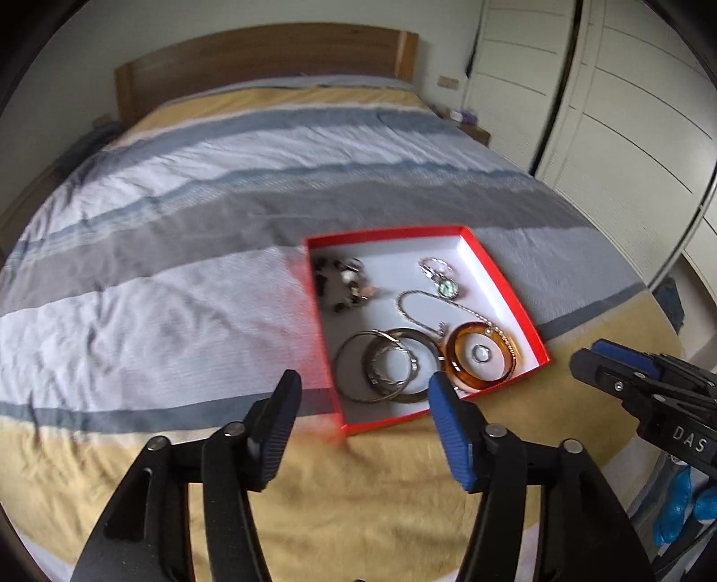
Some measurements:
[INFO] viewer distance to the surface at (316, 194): 16.4in
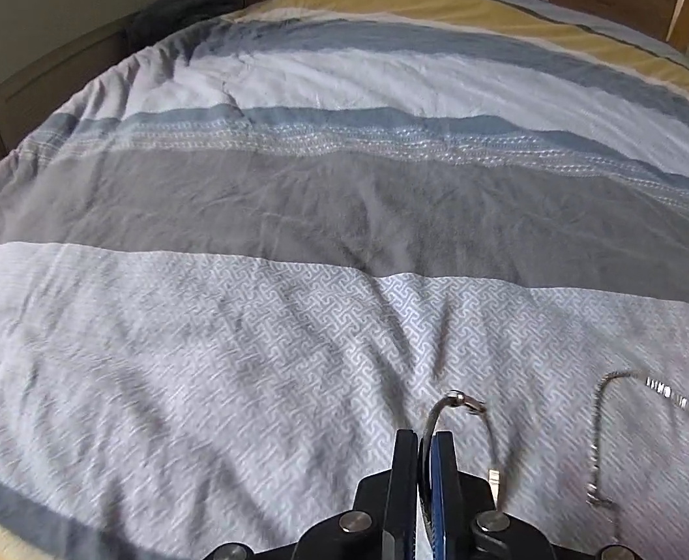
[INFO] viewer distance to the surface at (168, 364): 8.0in
